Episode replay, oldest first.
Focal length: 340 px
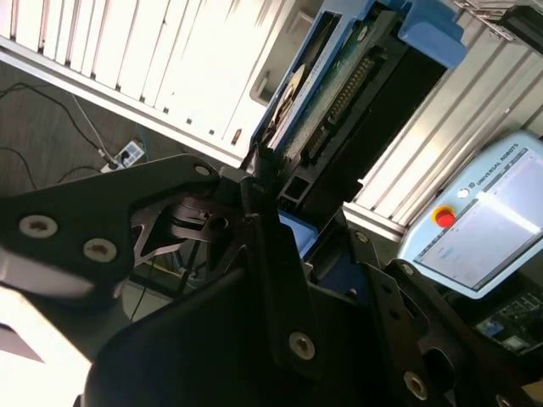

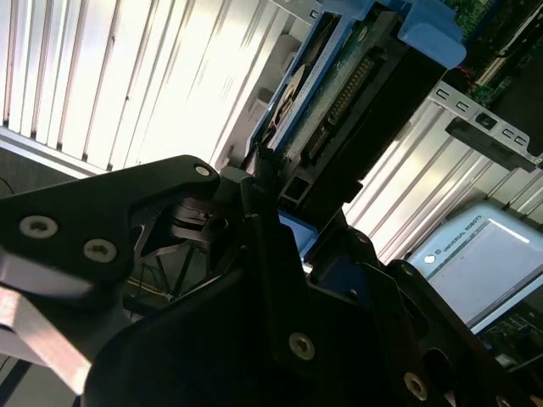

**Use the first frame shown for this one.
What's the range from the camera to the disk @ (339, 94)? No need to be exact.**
about 11 centimeters

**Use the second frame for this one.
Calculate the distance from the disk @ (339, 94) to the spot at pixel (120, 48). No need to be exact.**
about 43 centimeters

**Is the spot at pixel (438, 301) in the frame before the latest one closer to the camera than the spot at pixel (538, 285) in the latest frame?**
yep

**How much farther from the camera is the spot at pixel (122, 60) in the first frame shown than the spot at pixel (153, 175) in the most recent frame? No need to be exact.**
41 centimeters

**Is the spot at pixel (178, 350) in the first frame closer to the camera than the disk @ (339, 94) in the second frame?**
yep

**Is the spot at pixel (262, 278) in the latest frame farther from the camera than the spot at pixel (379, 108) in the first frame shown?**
nope

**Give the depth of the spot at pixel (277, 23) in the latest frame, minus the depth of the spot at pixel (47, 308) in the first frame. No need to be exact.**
36 centimeters

